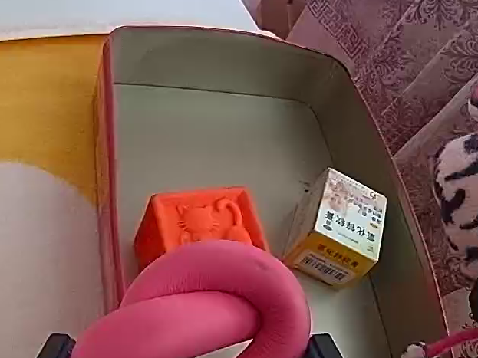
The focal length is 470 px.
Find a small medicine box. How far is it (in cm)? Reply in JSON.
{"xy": [337, 234], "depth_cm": 26.1}
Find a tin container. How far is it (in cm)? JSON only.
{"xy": [344, 96], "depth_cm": 32.9}
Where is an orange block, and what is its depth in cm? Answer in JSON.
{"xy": [199, 226], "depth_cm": 23.1}
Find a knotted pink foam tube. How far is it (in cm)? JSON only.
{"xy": [183, 341], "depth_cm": 10.5}
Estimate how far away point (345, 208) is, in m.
0.271
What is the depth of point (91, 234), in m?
0.272
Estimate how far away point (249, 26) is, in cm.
41.8
